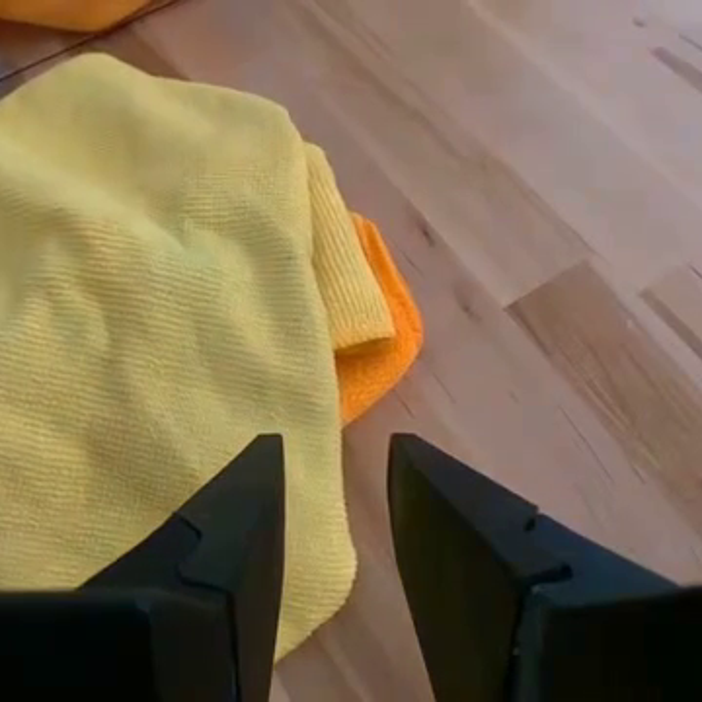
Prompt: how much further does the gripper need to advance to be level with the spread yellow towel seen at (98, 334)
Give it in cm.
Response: ~7.8 centimeters.

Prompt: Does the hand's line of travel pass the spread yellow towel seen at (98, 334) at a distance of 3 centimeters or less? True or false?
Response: False.

